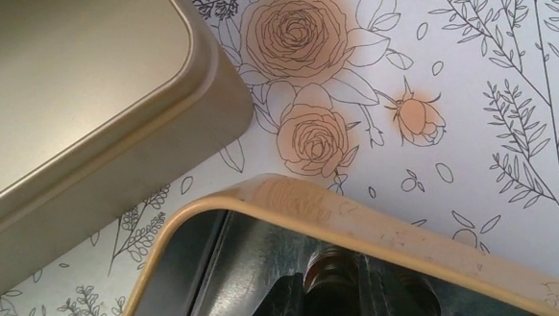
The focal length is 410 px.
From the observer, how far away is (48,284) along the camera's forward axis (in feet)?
0.513

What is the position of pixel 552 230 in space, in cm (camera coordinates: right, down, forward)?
(9.8, 2.6, 13.7)

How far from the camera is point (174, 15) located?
158mm

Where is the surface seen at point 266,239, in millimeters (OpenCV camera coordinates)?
(-4, 26, 133)

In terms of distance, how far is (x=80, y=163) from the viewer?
0.329 ft

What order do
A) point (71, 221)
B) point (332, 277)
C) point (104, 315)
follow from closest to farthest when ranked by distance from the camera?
point (332, 277)
point (71, 221)
point (104, 315)

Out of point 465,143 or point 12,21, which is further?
point 12,21

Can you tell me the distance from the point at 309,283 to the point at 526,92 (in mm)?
113

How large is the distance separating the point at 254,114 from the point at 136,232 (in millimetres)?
59

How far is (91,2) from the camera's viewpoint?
0.536ft

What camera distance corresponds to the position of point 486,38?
14.7 cm

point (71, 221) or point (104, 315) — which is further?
point (104, 315)

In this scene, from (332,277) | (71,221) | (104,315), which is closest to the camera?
(332,277)

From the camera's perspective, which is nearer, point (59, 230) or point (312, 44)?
point (59, 230)

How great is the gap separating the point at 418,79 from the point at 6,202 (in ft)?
0.422

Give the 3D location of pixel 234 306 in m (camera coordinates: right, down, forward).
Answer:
(-0.014, 0.048, 0.135)

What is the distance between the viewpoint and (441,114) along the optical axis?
14.7 centimetres

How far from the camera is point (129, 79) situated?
0.158 m

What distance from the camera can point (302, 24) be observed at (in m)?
0.156

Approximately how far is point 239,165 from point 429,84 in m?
0.077

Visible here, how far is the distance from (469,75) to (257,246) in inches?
3.88

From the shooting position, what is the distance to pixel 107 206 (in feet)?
0.447

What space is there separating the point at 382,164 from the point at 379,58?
0.040 m
